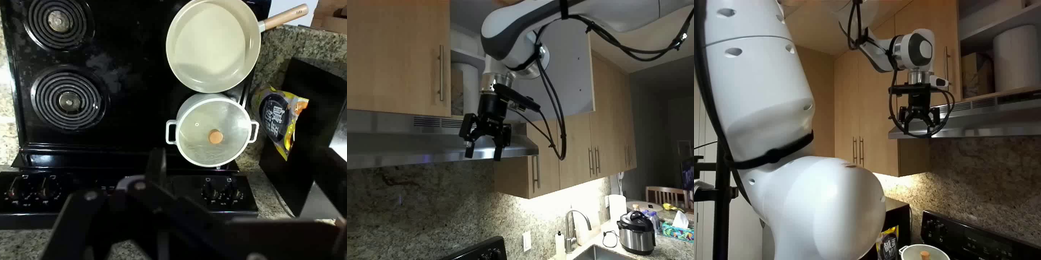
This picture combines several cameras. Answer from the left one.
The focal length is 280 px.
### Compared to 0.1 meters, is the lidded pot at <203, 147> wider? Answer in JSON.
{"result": true}

